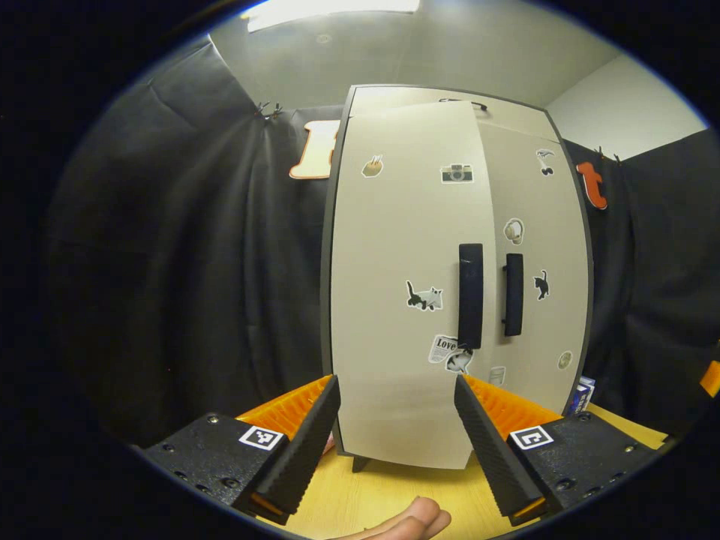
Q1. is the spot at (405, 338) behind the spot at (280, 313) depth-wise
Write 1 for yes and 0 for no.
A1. 0

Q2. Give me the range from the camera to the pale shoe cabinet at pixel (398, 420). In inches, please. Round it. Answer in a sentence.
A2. In camera coordinates, the pale shoe cabinet at pixel (398, 420) has a depth of 10 inches.

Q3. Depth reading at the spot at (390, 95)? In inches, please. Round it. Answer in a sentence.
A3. Judging by eye, the spot at (390, 95) is 13 inches from the camera.

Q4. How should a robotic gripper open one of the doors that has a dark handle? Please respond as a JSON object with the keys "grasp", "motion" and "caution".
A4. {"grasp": "Close the jaws around the vertical bar of the handle.", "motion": "Pull gently outward and follow the arc of the door if it swings on a hinge.", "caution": "Keep people's hands clear and avoid jerking the door."}

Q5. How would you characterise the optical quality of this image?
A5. The image has strong fisheye distortion with darkened corners, although the central area is reasonably clear.

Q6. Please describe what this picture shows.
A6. A wide-angle view past two gripper jaws shows a pale, sticker-decorated cabinet with dark handles standing on a yellowish wooden surface in front of black drapes, with part of a person's hand at the bottom.

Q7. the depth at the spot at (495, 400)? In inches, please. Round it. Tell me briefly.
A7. The spot at (495, 400) is at a depth of 4 inches.

